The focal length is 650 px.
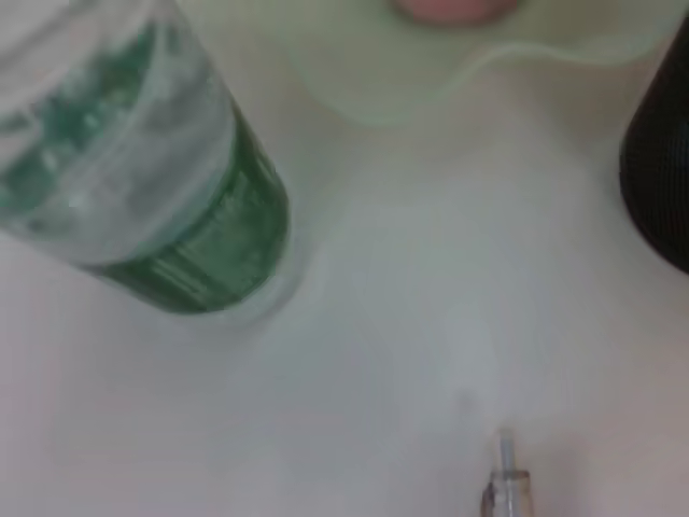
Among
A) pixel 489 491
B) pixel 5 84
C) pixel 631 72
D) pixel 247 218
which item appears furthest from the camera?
pixel 631 72

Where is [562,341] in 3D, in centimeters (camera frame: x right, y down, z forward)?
(6.7, 2.6, 20.8)

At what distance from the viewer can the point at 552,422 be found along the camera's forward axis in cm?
20.2

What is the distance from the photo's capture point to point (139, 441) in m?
0.218

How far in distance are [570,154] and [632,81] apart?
0.035 meters

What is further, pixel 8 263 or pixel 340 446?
pixel 8 263

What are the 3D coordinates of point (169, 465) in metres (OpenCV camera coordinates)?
(-0.059, 0.067, 0.215)

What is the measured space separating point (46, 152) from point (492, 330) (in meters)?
0.145

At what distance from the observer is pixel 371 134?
238 mm

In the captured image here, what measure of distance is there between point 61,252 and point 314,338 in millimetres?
97

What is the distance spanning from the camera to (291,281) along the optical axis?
0.226 meters

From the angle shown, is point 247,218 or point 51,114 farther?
point 247,218

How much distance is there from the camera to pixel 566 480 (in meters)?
0.197

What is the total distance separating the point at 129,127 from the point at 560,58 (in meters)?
0.170

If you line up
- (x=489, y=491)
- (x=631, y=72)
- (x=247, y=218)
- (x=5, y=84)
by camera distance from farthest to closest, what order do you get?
1. (x=631, y=72)
2. (x=489, y=491)
3. (x=247, y=218)
4. (x=5, y=84)

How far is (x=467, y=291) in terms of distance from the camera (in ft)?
0.712

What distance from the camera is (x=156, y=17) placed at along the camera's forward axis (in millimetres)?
123

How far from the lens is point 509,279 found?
216 millimetres

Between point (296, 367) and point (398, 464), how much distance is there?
0.149 feet

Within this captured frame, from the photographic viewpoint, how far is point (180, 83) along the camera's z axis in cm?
12.8

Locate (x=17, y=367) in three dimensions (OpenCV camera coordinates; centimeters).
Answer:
(-11.8, 3.8, 23.2)

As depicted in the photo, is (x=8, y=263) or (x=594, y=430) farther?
(x=8, y=263)

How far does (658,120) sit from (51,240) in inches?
6.38
